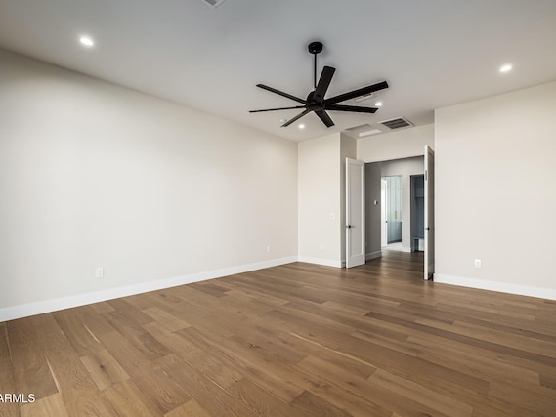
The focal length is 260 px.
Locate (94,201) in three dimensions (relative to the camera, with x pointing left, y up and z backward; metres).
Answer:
(2.50, 0.09, -3.56)

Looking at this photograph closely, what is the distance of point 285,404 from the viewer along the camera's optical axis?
1.64 metres

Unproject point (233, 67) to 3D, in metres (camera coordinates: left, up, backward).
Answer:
(0.57, 1.78, -3.32)

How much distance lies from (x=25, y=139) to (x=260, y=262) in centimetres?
421

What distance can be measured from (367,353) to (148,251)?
133 inches

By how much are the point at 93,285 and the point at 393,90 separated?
506 centimetres

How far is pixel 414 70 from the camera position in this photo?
3.36 m

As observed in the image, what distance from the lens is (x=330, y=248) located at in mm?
6067

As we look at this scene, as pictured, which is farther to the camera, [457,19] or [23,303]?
[23,303]

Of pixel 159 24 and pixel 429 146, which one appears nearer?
pixel 159 24

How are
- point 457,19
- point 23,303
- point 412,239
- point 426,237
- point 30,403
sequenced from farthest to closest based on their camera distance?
point 412,239, point 426,237, point 23,303, point 457,19, point 30,403

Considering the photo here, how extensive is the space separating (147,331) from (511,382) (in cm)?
311

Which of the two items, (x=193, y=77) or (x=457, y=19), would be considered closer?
(x=457, y=19)

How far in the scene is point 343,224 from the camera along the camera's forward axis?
6.00 m

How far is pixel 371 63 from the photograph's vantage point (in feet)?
10.5

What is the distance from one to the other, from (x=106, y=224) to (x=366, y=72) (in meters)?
4.09

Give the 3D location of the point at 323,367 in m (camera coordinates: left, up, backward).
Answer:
(-0.36, -1.24, -2.03)

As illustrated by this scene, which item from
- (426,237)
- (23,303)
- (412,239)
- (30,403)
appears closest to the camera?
(30,403)

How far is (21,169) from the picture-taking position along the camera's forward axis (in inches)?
121

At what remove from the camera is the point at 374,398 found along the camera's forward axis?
1.68 metres

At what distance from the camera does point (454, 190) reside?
14.6 ft

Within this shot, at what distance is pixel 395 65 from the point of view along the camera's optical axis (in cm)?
325

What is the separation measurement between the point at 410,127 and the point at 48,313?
6.75 metres
